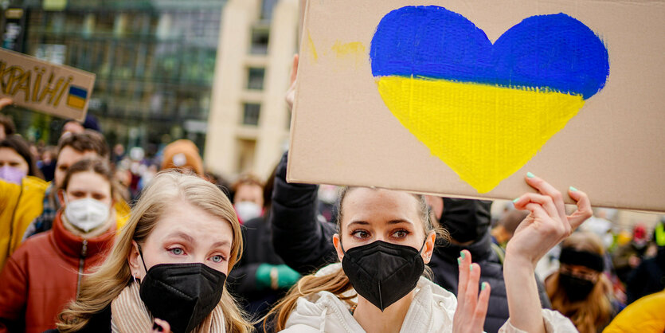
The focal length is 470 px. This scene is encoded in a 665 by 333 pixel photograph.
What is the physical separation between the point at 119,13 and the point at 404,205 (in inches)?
1478

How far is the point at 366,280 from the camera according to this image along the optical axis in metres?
1.69

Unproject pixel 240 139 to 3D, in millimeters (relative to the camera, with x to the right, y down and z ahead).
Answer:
(-6921, -2016, 35406)

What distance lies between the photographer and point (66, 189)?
288 cm

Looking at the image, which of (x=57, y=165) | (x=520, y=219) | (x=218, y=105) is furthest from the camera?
(x=218, y=105)

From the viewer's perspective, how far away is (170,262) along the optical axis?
165 cm

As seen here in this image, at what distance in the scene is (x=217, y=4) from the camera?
114 feet

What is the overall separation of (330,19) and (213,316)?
1.18 meters

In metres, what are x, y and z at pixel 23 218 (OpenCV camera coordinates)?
(-2.00, 0.34, 3.03)

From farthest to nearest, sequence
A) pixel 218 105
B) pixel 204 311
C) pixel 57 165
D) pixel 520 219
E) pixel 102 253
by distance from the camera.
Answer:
pixel 218 105 > pixel 520 219 > pixel 57 165 > pixel 102 253 > pixel 204 311

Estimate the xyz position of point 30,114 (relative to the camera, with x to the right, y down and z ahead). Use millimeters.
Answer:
(-13478, -2329, 20922)

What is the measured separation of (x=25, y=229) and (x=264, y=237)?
1527 millimetres

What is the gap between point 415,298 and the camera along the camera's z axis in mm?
1842

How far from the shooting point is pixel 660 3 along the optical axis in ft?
4.54

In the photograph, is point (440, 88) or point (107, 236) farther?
point (107, 236)

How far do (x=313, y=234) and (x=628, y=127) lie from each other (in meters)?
1.57

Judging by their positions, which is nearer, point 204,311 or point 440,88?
point 440,88

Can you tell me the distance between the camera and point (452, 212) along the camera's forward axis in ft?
8.23

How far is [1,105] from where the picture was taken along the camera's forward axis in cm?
272

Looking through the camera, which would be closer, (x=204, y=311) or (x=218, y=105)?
(x=204, y=311)

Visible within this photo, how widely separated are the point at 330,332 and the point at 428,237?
54cm

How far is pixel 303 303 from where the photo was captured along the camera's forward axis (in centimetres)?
190

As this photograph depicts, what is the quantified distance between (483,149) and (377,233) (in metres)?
0.56
